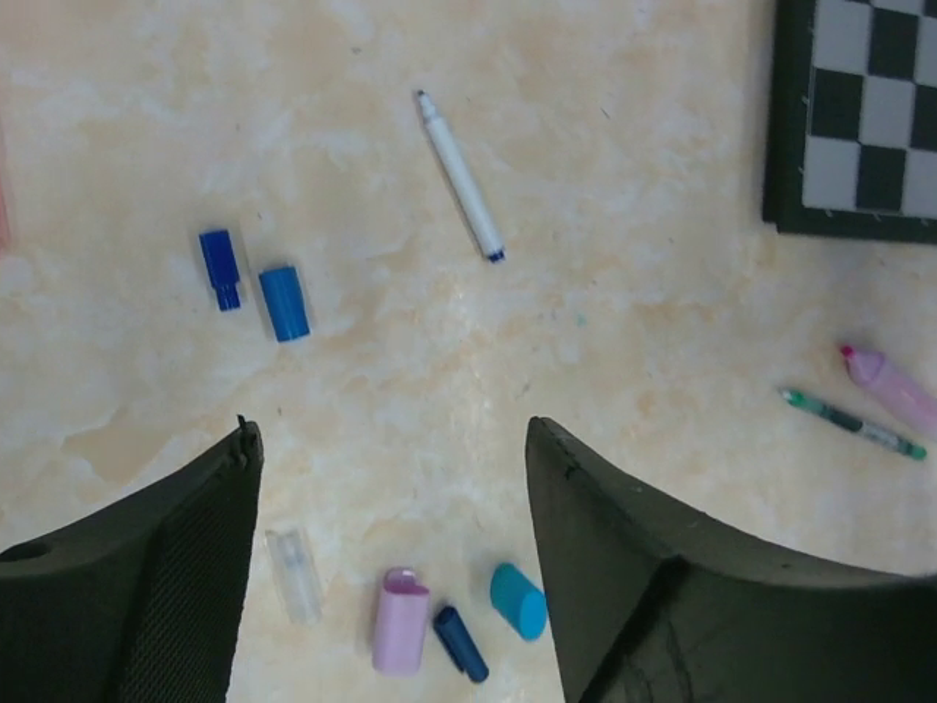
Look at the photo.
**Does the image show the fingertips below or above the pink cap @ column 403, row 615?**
above

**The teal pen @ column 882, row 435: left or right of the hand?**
right

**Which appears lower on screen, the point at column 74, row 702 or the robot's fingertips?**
the point at column 74, row 702

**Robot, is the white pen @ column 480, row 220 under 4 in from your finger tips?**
no

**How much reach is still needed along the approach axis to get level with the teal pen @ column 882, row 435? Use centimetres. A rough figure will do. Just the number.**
12

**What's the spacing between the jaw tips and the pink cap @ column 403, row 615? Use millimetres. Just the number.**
172

